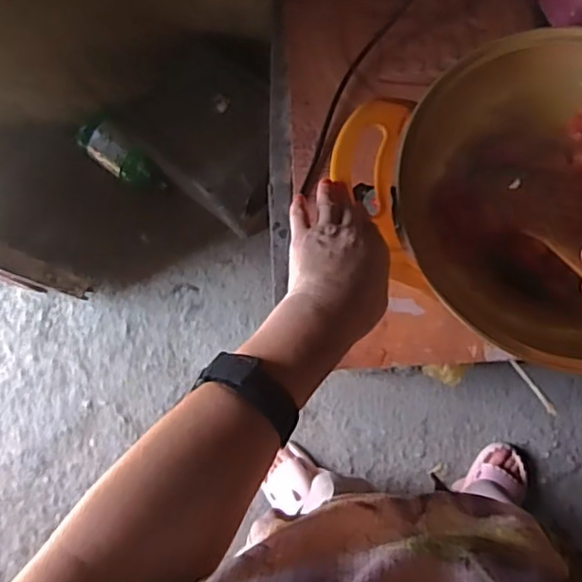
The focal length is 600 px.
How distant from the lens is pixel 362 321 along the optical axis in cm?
44.7

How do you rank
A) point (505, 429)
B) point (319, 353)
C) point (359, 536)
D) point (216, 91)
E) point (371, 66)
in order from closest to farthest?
point (359, 536), point (319, 353), point (371, 66), point (216, 91), point (505, 429)

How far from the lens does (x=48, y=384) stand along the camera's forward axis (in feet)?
4.878

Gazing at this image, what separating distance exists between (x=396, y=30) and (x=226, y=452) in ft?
1.947

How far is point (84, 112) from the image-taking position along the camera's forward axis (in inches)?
54.94

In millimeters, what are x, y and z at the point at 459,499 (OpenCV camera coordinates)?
(112, 133, 404)

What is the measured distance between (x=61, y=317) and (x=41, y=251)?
16.7cm

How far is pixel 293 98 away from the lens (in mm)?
723

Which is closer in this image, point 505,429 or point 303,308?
point 303,308

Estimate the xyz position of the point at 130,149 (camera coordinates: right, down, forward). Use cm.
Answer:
(-37.3, -34.2, 141.8)

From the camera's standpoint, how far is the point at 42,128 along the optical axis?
1449 millimetres

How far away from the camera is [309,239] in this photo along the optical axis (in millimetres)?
469

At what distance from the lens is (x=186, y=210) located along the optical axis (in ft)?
4.746

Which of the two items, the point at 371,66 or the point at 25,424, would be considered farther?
the point at 25,424

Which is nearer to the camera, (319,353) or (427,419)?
(319,353)

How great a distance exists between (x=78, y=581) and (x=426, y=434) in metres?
1.140

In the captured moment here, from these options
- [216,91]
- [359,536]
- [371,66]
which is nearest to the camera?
[359,536]

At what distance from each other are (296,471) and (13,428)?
0.679 meters

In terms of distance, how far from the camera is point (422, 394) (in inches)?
53.77

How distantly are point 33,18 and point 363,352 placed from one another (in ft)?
3.403

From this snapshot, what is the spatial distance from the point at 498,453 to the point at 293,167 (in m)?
0.890

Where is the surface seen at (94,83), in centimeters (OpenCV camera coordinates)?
(-43.8, -47.5, 134.4)

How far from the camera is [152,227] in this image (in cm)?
147.0
